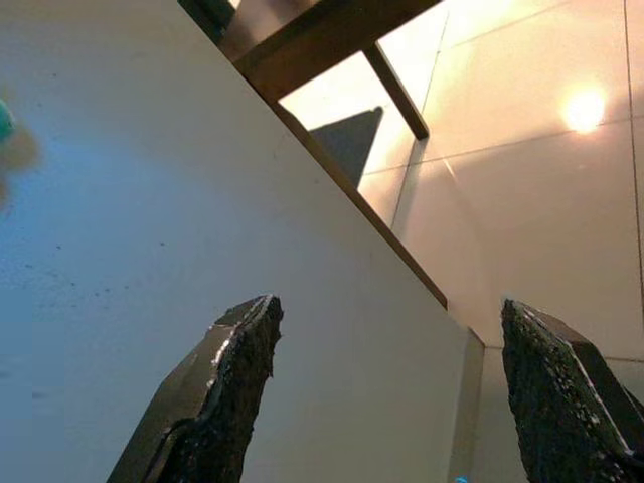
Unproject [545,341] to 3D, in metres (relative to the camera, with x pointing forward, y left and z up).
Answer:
(0.088, -0.048, -0.022)

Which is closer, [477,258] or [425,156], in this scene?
[477,258]

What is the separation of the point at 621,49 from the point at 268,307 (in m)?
1.22

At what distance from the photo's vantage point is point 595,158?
2.830ft

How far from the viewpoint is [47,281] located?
0.25 m

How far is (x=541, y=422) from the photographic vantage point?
8.5 cm

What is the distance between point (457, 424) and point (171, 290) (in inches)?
23.57

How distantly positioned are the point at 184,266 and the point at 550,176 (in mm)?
853

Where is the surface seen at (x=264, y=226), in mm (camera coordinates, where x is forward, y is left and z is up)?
(395, 59, 12)

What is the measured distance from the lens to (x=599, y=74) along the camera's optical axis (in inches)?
38.03

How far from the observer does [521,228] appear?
86.7 centimetres

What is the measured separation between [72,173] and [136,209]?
0.05 meters

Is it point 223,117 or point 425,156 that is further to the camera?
point 425,156

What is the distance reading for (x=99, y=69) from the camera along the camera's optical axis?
29.4 cm

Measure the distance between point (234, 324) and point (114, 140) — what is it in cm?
25.7

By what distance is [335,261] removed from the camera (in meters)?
0.47

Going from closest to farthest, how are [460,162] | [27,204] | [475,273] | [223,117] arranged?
[27,204]
[223,117]
[475,273]
[460,162]

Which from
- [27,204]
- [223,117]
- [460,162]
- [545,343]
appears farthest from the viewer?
[460,162]

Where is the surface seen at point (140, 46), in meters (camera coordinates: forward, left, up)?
(0.322, 0.148, 0.154)

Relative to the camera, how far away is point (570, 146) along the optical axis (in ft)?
2.98

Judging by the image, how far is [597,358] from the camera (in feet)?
0.26

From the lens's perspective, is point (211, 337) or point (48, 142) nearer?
point (211, 337)

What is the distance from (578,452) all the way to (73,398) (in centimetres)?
27.8
